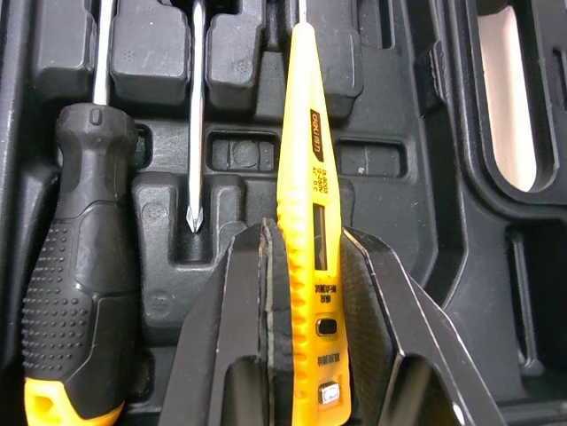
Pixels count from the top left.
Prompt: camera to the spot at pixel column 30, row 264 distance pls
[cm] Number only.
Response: 9.0

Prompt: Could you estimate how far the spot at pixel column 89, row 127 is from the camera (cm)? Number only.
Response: 9.5

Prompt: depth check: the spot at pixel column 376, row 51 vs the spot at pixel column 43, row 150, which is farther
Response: spot at pixel column 376, row 51

